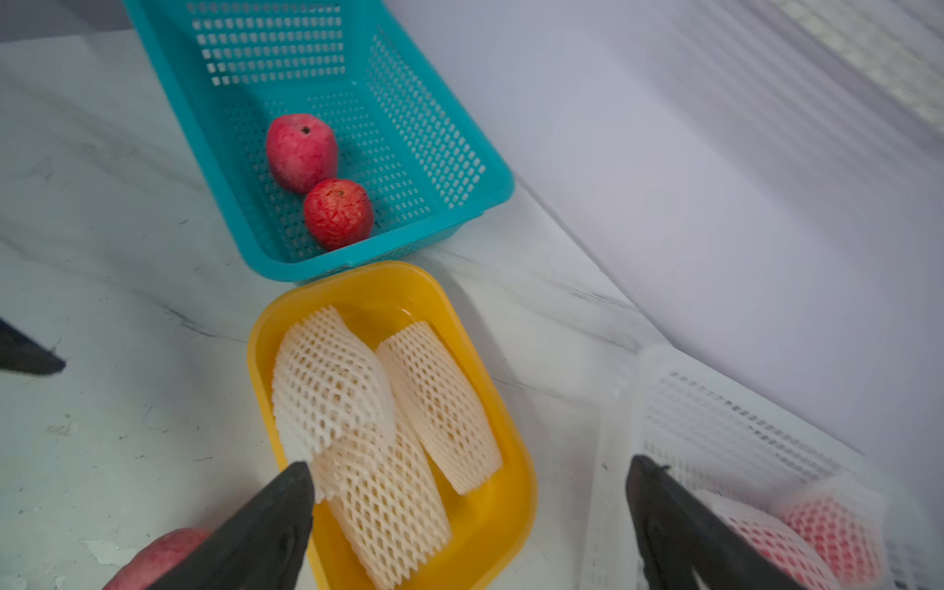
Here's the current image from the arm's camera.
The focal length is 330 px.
Would the hand remain short of the white basket located at (735,445) following a 0.34 m forward move along its axis?
no
Is the apple located at (300,138) left or right of the gripper, and by how much? No need to be exact. Reply in plain English.
0.17 m to the left, approximately.
From the jaws, how far left or right is the yellow tray located at (385,296)? No need to be exact. Reply in plain English.
For the yellow tray located at (385,296): 0.09 m to the left.
Where is the white basket located at (735,445) left-right relative to the gripper fingers, and how far? No need to be exact. Reply in plain English.
Approximately 0.30 m to the right.
Is the gripper going to be short of the apple located at (300,138) even after moving 0.1 m in the direction it points?
yes
Would the hand remain short of the yellow tray located at (385,296) following a 0.11 m forward move along its axis?
yes
Gripper-frame vertical error to the apple located at (300,138)? No need to be exact. Reply in plain English.
Roughly 0.06 m up.
